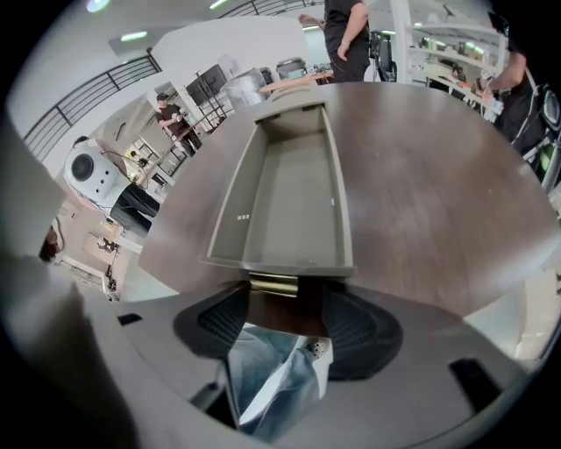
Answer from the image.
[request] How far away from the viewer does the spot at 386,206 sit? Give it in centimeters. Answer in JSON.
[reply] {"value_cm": 12.2}
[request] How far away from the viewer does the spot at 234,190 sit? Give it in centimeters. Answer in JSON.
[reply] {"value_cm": 12.3}
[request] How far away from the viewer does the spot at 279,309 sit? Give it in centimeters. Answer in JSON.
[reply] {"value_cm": 11.5}
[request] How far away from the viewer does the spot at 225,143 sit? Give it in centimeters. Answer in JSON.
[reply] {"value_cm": 35.4}
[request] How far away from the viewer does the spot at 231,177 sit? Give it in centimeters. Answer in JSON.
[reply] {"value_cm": 23.8}
